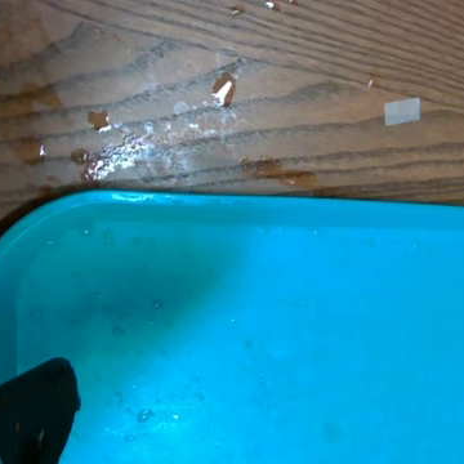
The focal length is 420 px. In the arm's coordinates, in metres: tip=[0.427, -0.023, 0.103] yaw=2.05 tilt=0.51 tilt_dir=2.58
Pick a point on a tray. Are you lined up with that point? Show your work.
Tray: pixel (290, 308)
Spot straight below the gripper: (173, 262)
Offset right in the picture ≈ 0.061 m
Offset up in the picture ≈ -0.032 m
Picture right, in the arm's axes = (cos(yaw), sin(yaw)) = (cos(2.05), sin(2.05)) = (-0.461, 0.887)
Picture up, in the arm's axes = (-sin(yaw), cos(yaw)) = (-0.887, -0.461)
Move = offset right × picture right + offset up × picture up = 0.061 × (-0.461, 0.887) + (-0.032) × (-0.887, -0.461) = (0.000, 0.069) m
Target = tip + move = (0.427, -0.023) + (0.000, 0.069) = (0.427, 0.046) m
Distance to move = √(0.000² + 0.069²) = 0.069 m
Lined up (within 0.02 m)? 0.069 ≥ 0.02, so no
